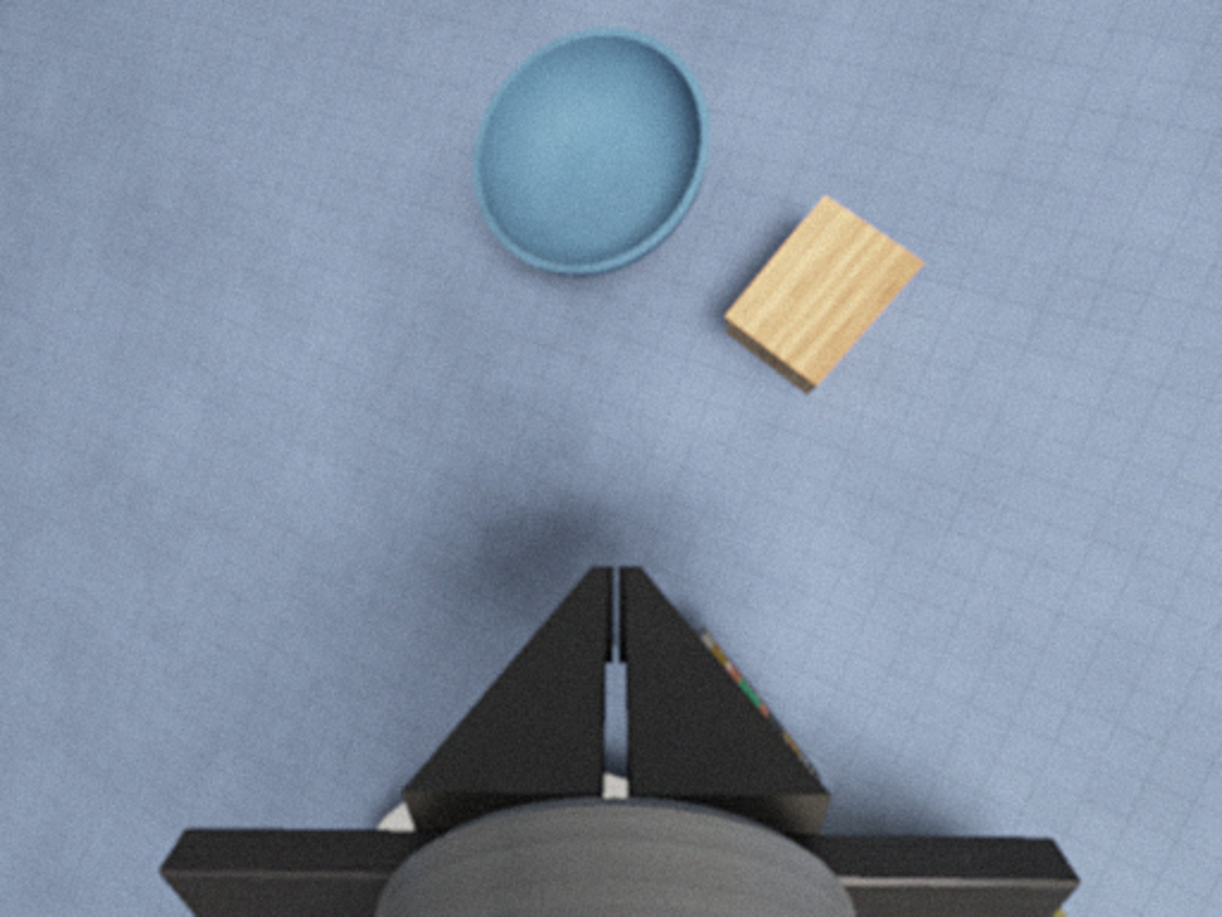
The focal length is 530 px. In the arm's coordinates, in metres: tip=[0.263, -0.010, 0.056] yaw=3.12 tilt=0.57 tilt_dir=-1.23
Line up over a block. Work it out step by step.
Block: pixel (819, 294)
Spot straight below the gripper: (658, 539)
Offset right in the picture ≈ 0.057 m
Offset up in the picture ≈ 0.086 m
Picture right, in the arm's axes = (cos(yaw), sin(yaw)) = (cos(3.12), sin(3.12)) = (-1.000, 0.022)
Picture up, in the arm's axes = (-sin(yaw), cos(yaw)) = (-0.022, -1.000)
Move = offset right · picture right + offset up · picture up = 0.057 · (-1.000, 0.022) + 0.086 · (-0.022, -1.000) = (-0.059, -0.085) m
Goal = tip + move = (0.263, -0.010) + (-0.059, -0.085) = (0.204, -0.095) m
Distance to move = √((-0.059)² + (-0.085)²) = 0.103 m
Lined up already (within 0.02 m)? 0.103 ≥ 0.02, so no
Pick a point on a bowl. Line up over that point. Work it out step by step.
Bowl: pixel (593, 151)
Spot straight below the gripper: (658, 539)
Offset right in the picture ≈ -0.027 m
Offset up in the picture ≈ 0.159 m
Picture right, in the arm's axes = (cos(yaw), sin(yaw)) = (cos(3.12), sin(3.12)) = (-1.000, 0.022)
Picture up, in the arm's axes = (-sin(yaw), cos(yaw)) = (-0.022, -1.000)
Move = offset right · picture right + offset up · picture up = -0.027 · (-1.000, 0.022) + 0.159 · (-0.022, -1.000) = (0.024, -0.160) m
Goal = tip + move = (0.263, -0.010) + (0.024, -0.160) = (0.287, -0.170) m
Distance to move = √(0.024² + (-0.160)²) = 0.162 m
Lined up already (within 0.02 m)? 0.162 ≥ 0.02, so no
